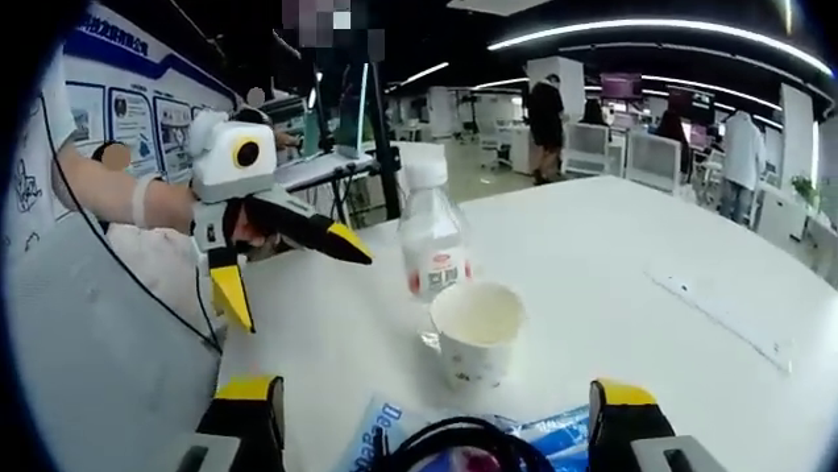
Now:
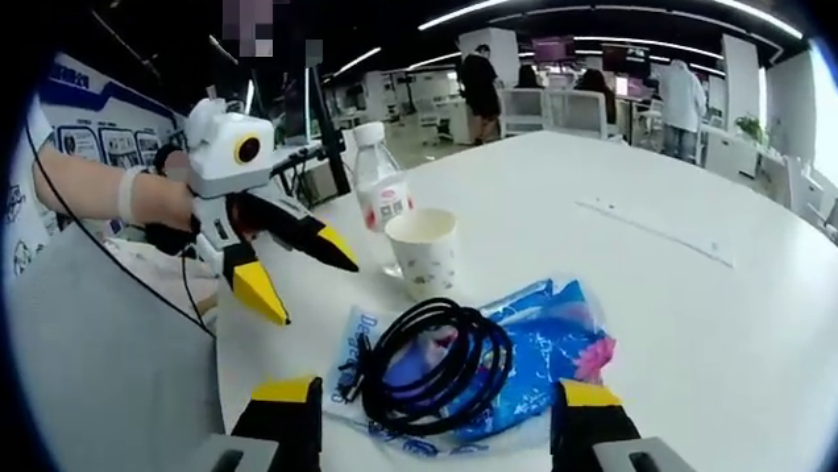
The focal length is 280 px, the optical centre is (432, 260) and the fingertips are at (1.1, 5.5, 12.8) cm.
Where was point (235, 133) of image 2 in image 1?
[233, 139]
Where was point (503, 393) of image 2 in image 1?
out of view
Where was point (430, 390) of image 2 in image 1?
out of view
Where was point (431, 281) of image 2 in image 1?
[477, 381]
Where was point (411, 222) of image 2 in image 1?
[465, 312]
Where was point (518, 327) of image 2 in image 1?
[570, 463]
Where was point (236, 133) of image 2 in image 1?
[234, 139]
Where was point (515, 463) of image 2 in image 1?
out of view
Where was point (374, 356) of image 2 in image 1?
[391, 465]
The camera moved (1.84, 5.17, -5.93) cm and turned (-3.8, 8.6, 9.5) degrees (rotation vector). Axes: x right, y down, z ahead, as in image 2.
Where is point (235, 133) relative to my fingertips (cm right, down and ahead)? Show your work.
Match in image 1: (233, 139)
Lens distortion: too large to triangulate
Estimated depth ≈ 15.8 cm
Right of the camera ≈ -15.2 cm
Down from the camera ≈ -9.7 cm
Offset = (right, down, depth) - fingertips = (-15.2, -9.7, 15.8) - (1.1, 5.5, 12.8) = (-16.3, -15.2, 3.0) cm
Between the fingers? no
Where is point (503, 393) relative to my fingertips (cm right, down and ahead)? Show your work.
Match in image 1: out of view, so can't triangulate
Estimated depth ≈ 16.2 cm
Right of the camera ≈ 4.6 cm
Down from the camera ≈ 8.6 cm
Offset = (right, down, depth) - fingertips = (4.6, 8.6, 16.2) - (1.1, 5.5, 12.8) = (3.5, 3.1, 3.4) cm
Between the fingers? no
